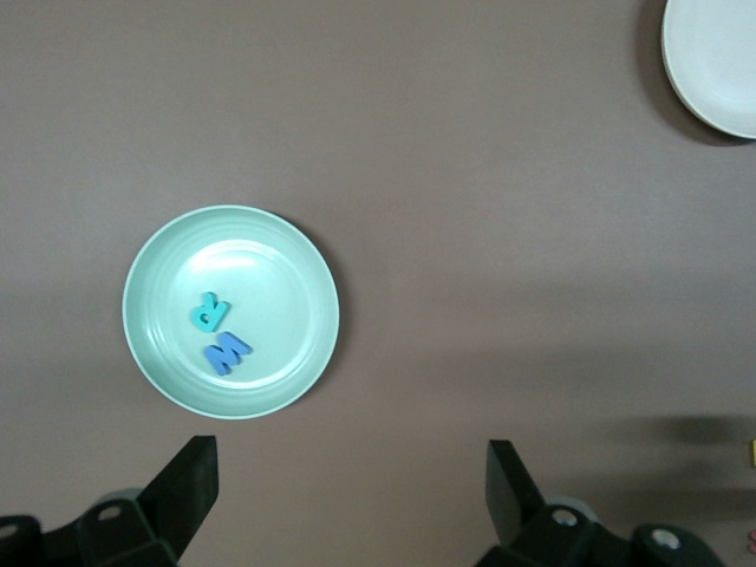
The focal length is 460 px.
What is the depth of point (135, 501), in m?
0.112
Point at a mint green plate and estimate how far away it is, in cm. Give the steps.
Location: (234, 253)
Opposite edges: (123, 312), (338, 312)
Size in pixels = 338 - 123 = 215 px
Actual size: about 19.9 cm
Depth = focal length * actual size / size in pixels = 460 * 19.9 / 215 = 42.6 cm
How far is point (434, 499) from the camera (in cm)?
47.1
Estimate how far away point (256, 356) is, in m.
0.446
